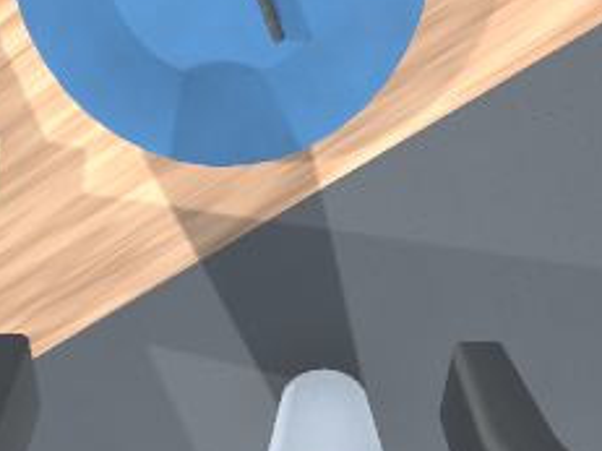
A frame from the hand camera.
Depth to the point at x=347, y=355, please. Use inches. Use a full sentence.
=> Seen from the camera, the point at x=347, y=355 lies at a depth of 19 in.
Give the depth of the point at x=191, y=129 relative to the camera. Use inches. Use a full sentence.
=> The depth of the point at x=191, y=129 is 16 in.
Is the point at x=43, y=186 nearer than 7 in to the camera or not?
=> No
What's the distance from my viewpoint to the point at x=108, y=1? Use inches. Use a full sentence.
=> Along the camera's viewing axis, the point at x=108, y=1 is 15 in out.
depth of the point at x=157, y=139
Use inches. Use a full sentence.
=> Measured from the camera, the point at x=157, y=139 is 16 in away.
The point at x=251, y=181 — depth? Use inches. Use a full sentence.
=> The distance between the lens and the point at x=251, y=181 is 17 in.
